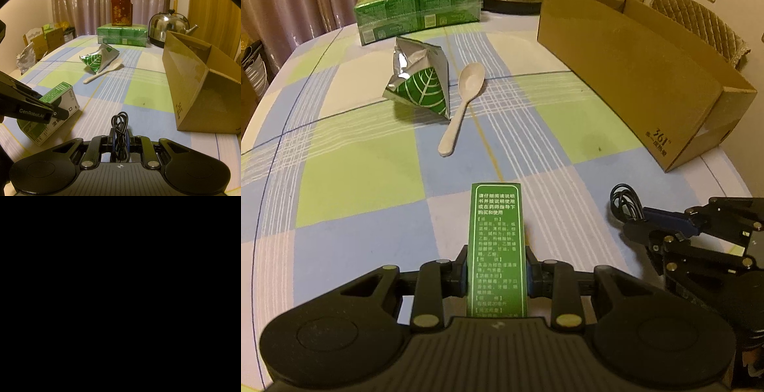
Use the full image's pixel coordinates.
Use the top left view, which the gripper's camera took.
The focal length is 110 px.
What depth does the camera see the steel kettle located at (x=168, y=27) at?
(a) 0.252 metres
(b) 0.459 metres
b
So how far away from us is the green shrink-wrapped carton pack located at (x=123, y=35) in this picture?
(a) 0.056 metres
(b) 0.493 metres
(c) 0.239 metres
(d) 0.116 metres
b
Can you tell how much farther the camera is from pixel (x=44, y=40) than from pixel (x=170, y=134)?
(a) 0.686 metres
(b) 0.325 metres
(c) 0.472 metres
a
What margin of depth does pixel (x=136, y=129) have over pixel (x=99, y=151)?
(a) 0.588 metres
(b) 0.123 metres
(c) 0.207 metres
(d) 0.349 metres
b
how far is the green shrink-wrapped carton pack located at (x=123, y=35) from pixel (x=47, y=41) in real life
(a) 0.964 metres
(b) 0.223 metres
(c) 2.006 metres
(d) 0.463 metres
a
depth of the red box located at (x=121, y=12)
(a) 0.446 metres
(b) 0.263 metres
a
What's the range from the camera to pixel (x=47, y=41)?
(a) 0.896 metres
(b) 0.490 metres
a
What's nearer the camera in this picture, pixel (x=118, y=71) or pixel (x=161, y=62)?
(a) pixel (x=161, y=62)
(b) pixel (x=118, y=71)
b
